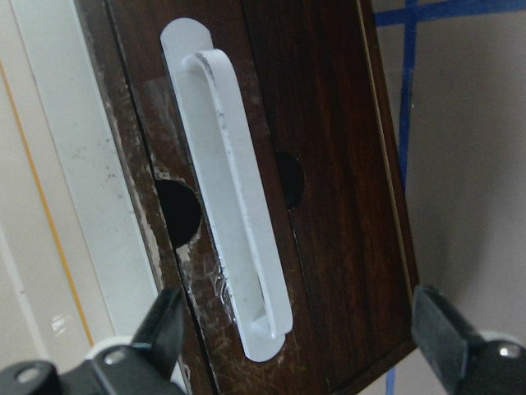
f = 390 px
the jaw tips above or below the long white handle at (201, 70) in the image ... below
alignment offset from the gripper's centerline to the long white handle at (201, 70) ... left: 1.9 inches and up: 3.7 inches
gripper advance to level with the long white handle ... 2.3 inches
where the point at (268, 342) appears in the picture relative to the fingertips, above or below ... below
